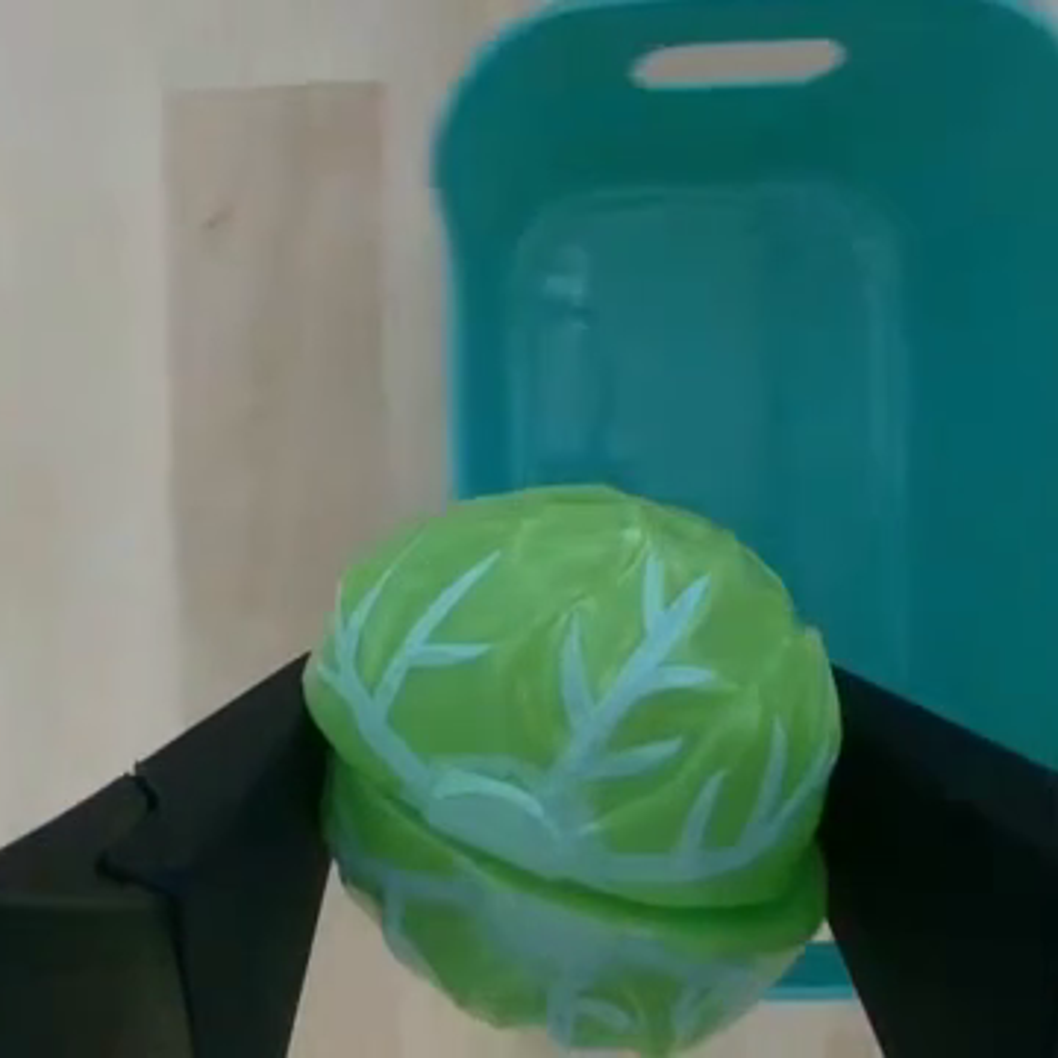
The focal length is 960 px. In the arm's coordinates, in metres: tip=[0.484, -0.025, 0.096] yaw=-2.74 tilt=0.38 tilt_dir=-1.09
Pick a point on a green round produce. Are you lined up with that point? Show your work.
Green round produce: pixel (571, 689)
Spot straight below the gripper: (571, 705)
Offset right in the picture ≈ -0.001 m
Offset up in the picture ≈ 0.006 m
Picture right, in the arm's axes = (cos(yaw), sin(yaw)) = (cos(-2.74), sin(-2.74)) = (-0.920, -0.391)
Picture up, in the arm's axes = (-sin(yaw), cos(yaw)) = (0.391, -0.920)
Move = offset right × picture right + offset up × picture up = -0.001 × (-0.920, -0.391) + 0.006 × (0.391, -0.920) = (0.003, -0.005) m
Target = tip + move = (0.484, -0.025) + (0.003, -0.005) = (0.487, -0.030) m
Length of the move = √(0.003² + (-0.005)²) = 0.006 m
Lined up (within 0.02 m)? 0.006 < 0.02, so yes
